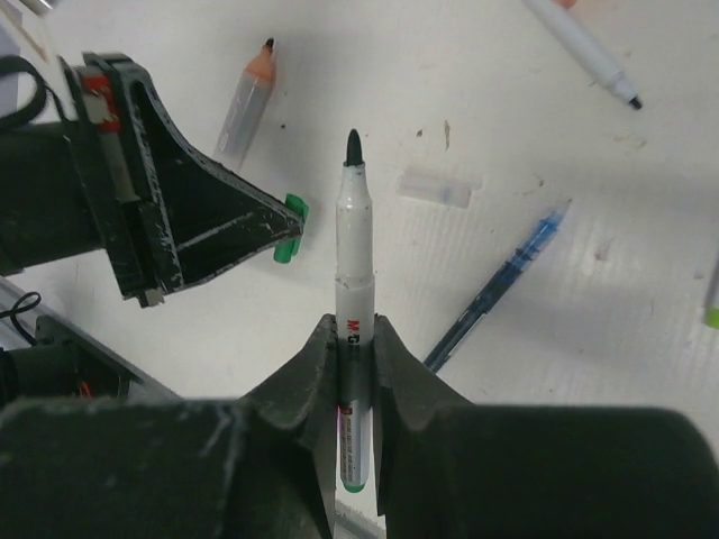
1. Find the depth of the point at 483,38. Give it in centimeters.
22 cm from the camera.
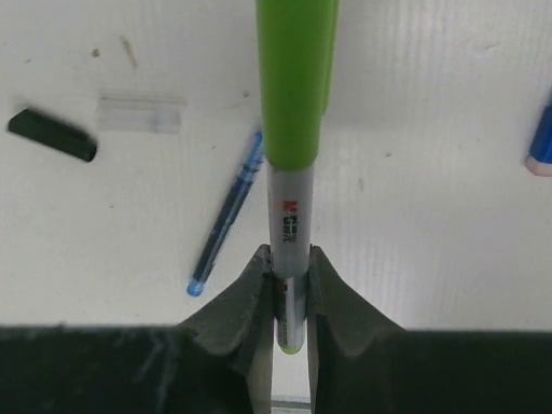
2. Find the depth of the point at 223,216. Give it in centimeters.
23 cm from the camera.
